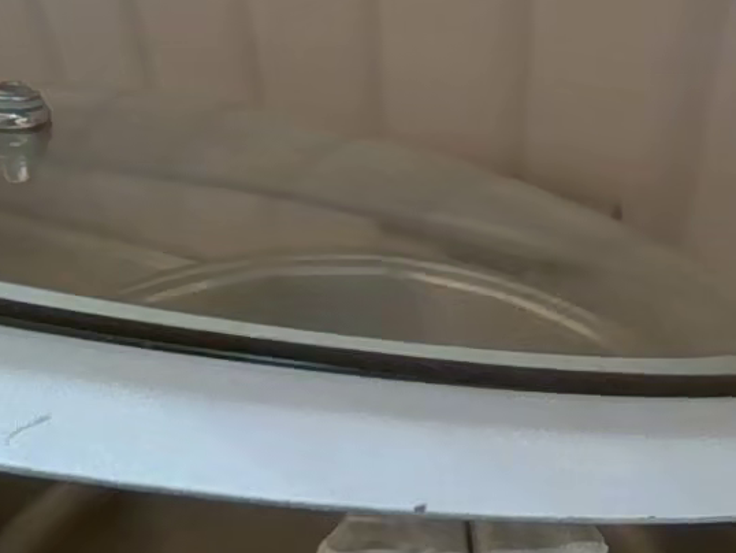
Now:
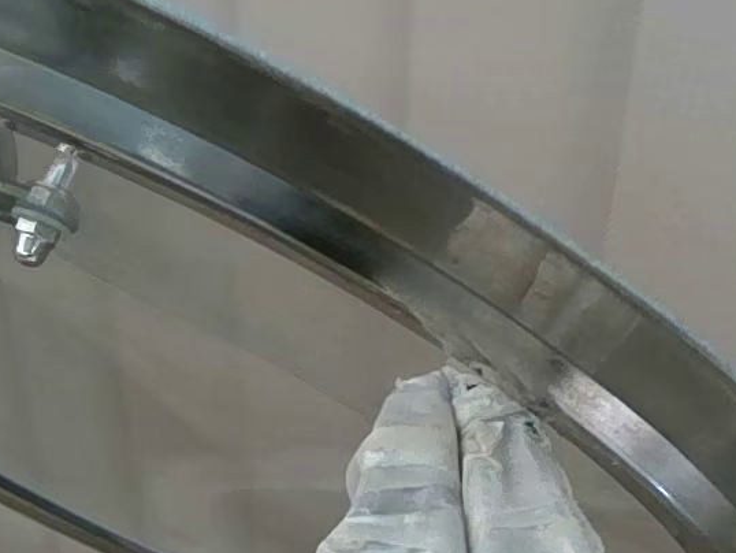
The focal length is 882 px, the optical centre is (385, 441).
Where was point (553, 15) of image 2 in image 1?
out of view
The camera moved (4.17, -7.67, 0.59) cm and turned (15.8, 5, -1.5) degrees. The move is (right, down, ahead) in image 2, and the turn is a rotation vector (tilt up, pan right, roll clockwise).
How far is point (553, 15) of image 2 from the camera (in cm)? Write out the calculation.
Match in image 1: out of view, so can't triangulate
Estimated depth ~ 28.4 cm
